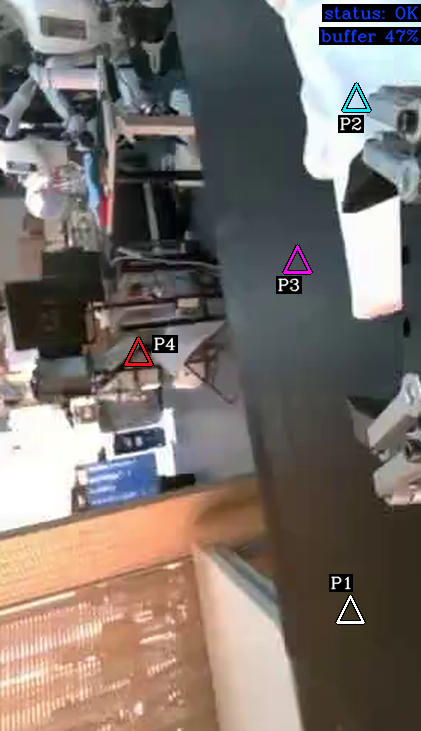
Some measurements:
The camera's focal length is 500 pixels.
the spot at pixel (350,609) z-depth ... 17.2 inches.
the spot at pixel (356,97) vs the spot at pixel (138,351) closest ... The spot at pixel (356,97).
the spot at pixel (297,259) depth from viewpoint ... 16.8 inches.
